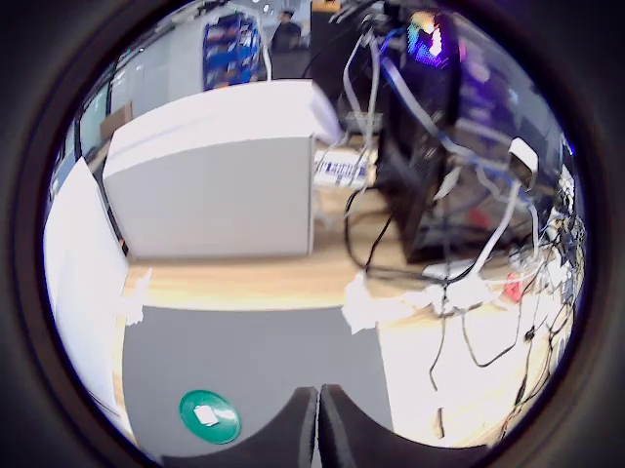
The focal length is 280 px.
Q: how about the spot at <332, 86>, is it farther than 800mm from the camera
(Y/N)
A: N.
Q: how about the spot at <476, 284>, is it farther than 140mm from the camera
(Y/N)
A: Y.
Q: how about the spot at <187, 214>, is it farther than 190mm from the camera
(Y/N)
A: Y.
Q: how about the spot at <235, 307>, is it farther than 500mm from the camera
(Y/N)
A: N.
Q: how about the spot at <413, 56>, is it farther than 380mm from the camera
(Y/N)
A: N.
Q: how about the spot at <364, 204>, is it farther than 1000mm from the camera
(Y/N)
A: N.
